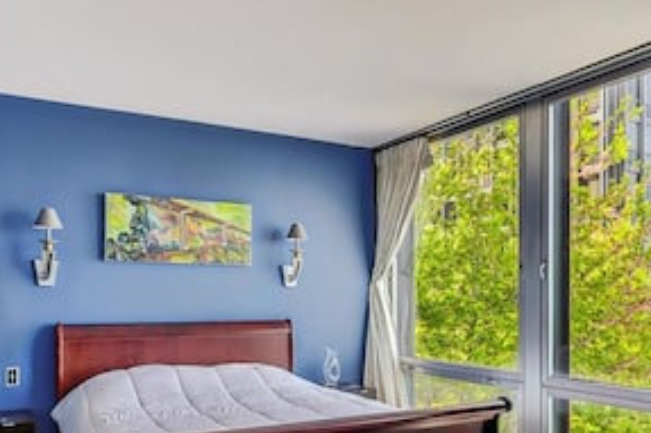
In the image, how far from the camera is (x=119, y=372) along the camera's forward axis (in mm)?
3901

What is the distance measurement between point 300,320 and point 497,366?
1520 mm

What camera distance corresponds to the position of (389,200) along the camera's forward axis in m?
5.26

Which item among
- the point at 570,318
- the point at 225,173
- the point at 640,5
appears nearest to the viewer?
the point at 640,5

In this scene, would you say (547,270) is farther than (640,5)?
Yes

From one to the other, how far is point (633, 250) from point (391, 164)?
2.18m

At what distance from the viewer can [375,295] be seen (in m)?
5.19

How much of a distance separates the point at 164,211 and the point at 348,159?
1594mm

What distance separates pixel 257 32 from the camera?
10.6ft

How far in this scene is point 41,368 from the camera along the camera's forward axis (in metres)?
4.01

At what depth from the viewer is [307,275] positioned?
16.6ft

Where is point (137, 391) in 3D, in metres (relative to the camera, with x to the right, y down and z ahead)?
(-1.08, 1.01, 3.72)

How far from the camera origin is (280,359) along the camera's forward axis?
4726 mm

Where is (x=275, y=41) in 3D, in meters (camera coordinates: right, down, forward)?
(-0.24, -0.83, 3.34)

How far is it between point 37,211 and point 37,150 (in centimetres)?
38

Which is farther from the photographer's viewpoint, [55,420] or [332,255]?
[332,255]

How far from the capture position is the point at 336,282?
17.0ft

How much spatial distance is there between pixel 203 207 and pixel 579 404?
275cm

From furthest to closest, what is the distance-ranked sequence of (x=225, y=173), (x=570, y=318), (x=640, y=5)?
(x=225, y=173), (x=570, y=318), (x=640, y=5)

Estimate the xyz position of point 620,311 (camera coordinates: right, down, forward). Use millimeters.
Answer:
(1621, 529, 3551)

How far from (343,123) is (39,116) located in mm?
1972

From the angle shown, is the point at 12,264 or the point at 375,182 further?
the point at 375,182

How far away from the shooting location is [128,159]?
4456 millimetres
